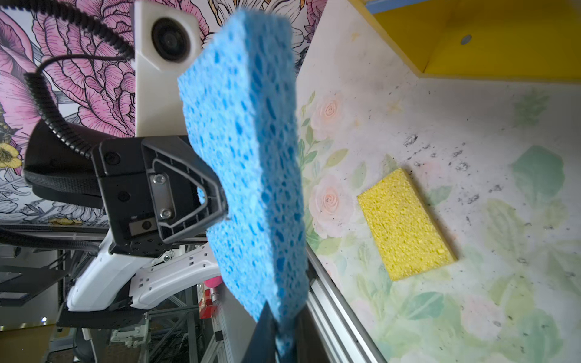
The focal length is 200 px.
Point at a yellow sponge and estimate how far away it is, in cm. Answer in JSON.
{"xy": [410, 242], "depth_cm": 25.4}
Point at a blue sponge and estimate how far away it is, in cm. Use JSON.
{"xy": [237, 86], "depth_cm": 5.3}
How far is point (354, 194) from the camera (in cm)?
34.6
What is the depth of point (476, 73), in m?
0.225
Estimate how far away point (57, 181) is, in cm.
16.3
